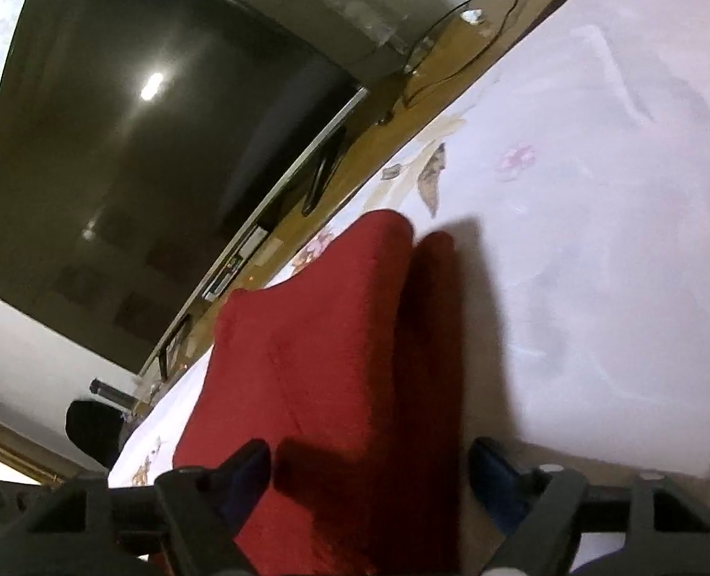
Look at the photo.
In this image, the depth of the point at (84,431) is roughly 207.9 centimeters.
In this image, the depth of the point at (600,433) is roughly 11.0 centimeters.
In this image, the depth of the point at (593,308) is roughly 13.5 centimeters.
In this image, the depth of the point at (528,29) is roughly 51.8 centimeters.
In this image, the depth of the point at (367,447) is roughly 11.9 centimeters.
